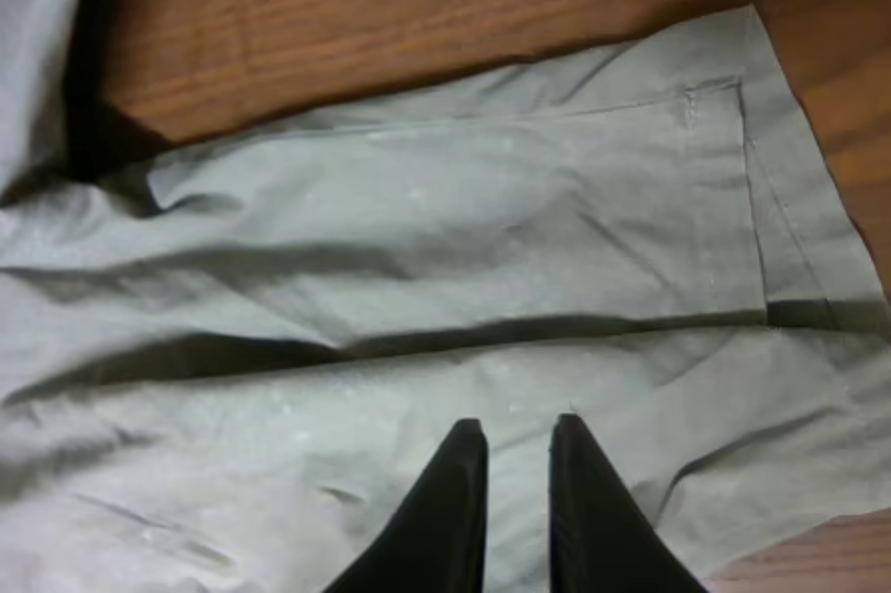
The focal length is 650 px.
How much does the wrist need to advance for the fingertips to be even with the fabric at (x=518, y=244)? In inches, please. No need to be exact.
about 6 inches
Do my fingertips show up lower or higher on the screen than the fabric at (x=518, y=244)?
lower
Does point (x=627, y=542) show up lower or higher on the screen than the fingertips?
lower
